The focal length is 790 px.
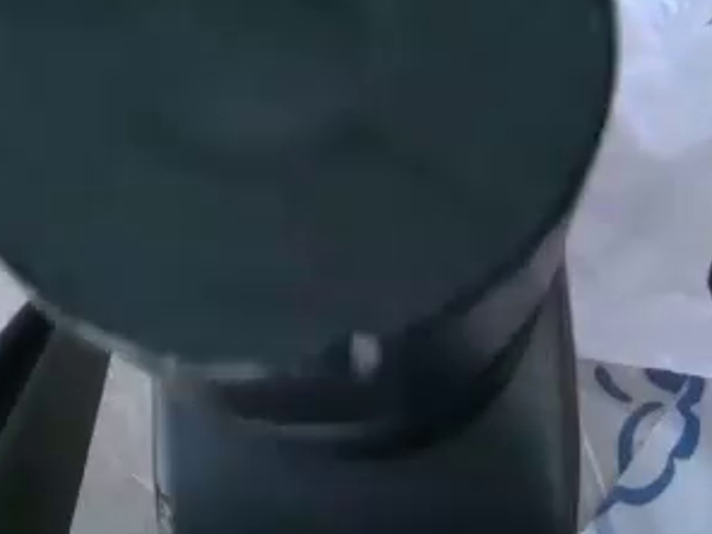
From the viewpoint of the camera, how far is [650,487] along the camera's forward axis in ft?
0.471

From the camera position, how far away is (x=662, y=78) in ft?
0.505

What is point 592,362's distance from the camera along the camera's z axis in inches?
5.92

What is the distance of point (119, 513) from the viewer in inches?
6.23

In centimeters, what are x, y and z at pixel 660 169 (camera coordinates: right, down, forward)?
(5.8, -1.8, 15.0)

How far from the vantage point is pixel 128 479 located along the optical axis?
0.527 ft

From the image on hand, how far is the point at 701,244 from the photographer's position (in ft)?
0.476

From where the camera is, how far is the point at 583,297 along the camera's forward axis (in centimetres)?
15.1

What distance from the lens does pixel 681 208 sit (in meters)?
0.147

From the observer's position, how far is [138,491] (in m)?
0.160
